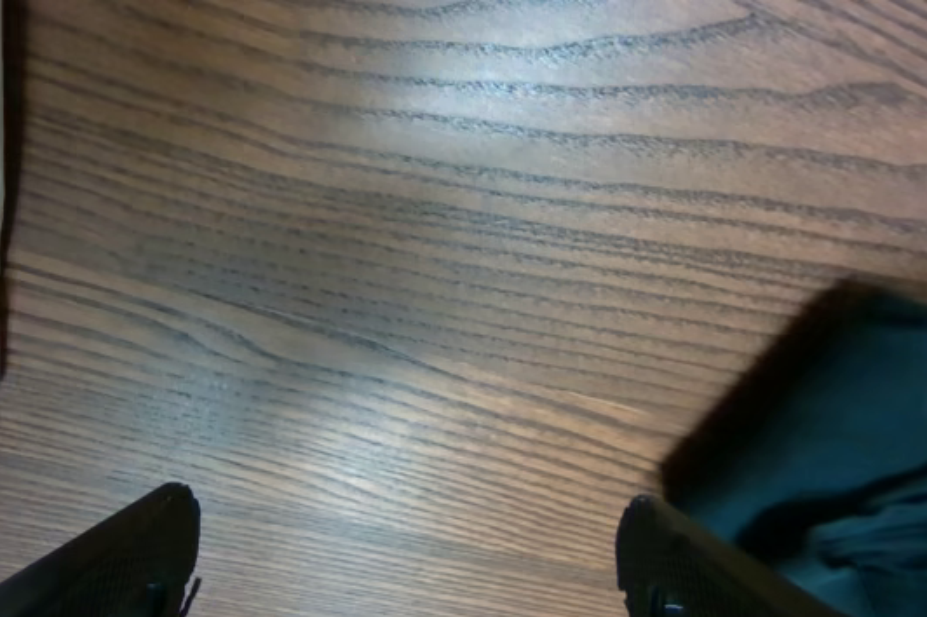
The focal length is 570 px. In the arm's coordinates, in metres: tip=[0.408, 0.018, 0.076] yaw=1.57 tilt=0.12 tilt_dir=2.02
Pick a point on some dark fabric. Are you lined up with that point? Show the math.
Dark fabric: at (882, 473)
Where the gripper would land: (382, 316)
Error right in the picture ≈ 0.175 m
Error up in the picture ≈ -0.060 m
Picture right, in the arm's axes = (cos(yaw), sin(yaw)) = (cos(1.57), sin(1.57)) = (0.001, 1.000)
Picture up, in the arm's axes = (-sin(yaw), cos(yaw)) = (-1.000, 0.001)
Move = error right × picture right + error up × picture up = 0.175 × (0.001, 1.000) + (-0.060) × (-1.000, 0.001) = (0.060, 0.175) m
New position = tip + move = (0.408, 0.018) + (0.060, 0.175) = (0.468, 0.193) m
Length of the move = √(0.060² + 0.175²) = 0.185 m
Lined up (within 0.02 m)? 0.185 ≥ 0.02, so no
